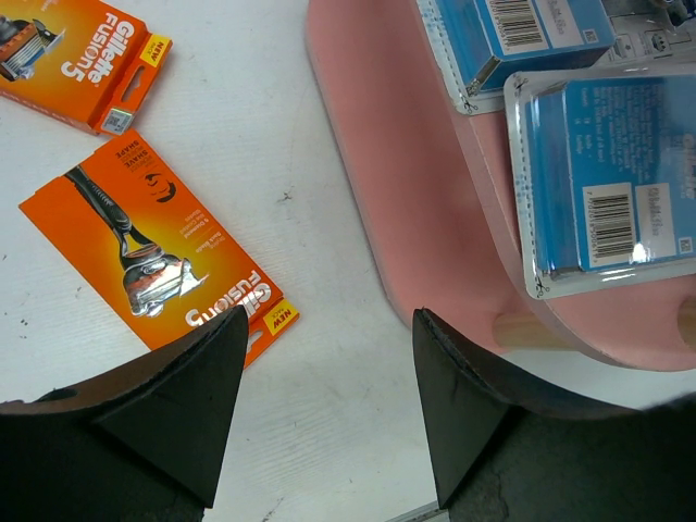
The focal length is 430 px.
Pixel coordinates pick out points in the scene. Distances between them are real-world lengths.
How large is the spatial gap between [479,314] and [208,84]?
311mm

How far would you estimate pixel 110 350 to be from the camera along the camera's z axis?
322 millimetres

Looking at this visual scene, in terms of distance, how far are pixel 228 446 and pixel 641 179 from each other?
32.0 centimetres

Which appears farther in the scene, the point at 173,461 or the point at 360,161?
the point at 360,161

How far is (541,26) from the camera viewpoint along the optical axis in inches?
7.67

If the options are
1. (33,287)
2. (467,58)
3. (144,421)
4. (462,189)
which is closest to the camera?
(144,421)

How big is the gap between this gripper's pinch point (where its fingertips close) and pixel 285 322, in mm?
194

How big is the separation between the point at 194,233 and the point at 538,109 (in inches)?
9.88

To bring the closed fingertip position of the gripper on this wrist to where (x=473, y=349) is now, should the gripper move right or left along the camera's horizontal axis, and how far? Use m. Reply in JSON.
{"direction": "right", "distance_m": 0.036}

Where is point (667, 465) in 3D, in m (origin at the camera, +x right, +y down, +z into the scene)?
(0.028, 0.017, 0.037)

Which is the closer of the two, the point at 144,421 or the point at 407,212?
the point at 144,421

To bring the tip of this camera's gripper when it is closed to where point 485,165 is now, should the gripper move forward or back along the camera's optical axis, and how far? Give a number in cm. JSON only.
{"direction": "forward", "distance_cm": 5.1}

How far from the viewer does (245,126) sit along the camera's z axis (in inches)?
14.76

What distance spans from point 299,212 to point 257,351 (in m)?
0.124

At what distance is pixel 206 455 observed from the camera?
0.346ft

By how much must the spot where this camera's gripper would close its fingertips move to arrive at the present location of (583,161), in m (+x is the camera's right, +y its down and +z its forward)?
(0.106, -0.062, 0.032)

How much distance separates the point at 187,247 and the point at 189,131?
4.25 inches

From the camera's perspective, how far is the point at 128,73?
1.124 ft

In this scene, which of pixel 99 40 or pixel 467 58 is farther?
pixel 99 40

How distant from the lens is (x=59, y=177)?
0.311 metres

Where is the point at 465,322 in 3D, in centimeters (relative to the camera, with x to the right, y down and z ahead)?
(10.4, 4.9, 36.9)

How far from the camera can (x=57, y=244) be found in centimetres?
30.5

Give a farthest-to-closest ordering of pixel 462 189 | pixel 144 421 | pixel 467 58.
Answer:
pixel 462 189 > pixel 467 58 > pixel 144 421

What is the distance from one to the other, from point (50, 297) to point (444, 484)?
32.8cm

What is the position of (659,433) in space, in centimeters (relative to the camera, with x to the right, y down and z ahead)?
(2.8, 1.5, 3.8)

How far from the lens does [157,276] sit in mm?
318

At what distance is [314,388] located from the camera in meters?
0.355
